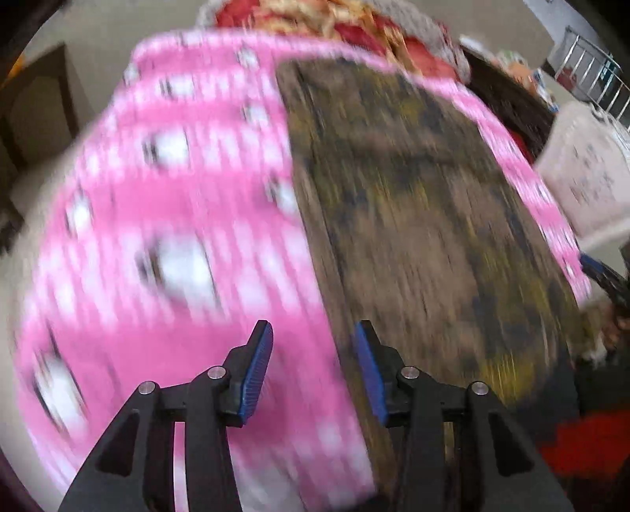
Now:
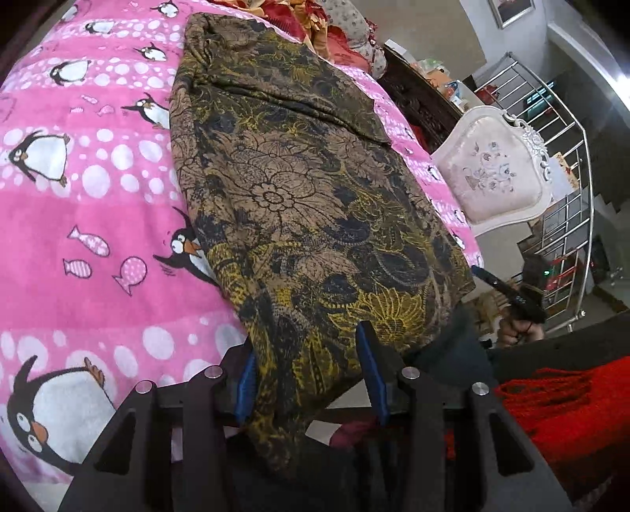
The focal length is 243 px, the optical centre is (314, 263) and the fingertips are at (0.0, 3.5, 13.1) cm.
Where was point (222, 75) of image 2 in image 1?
[340, 141]
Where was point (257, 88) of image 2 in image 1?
[378, 148]
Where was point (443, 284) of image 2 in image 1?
[553, 339]
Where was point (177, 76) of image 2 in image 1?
[293, 152]
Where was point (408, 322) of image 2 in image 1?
[519, 387]
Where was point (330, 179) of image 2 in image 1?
[461, 242]
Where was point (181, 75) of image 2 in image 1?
[297, 151]
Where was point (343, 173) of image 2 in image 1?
[471, 233]
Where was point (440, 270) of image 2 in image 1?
[550, 316]
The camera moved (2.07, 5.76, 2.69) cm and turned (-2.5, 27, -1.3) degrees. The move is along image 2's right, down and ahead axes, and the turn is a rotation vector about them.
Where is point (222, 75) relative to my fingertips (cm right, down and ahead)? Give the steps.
Same point in image 1: (340, 141)
Lens distortion: too large to triangulate
Estimated depth: about 18.7 cm
Right of the camera: about -9.9 cm
Down from the camera: about -20.2 cm
From the fingertips = (right, down, depth) - fingertips = (-9.9, -20.2, 18.7) - (0.0, 3.5, 13.1) = (-9.9, -23.7, 5.6) cm
Between the fingers? no
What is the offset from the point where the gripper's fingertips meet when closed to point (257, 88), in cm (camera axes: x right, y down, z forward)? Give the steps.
Same point in image 1: (378, 148)
Lens distortion: too large to triangulate
Estimated depth: about 21.6 cm
Right of the camera: about -6.5 cm
Down from the camera: about -19.7 cm
From the fingertips = (right, down, depth) - fingertips = (-6.5, -19.7, 21.6) - (0.0, 3.5, 13.1) = (-6.5, -23.2, 8.5) cm
Between the fingers? no
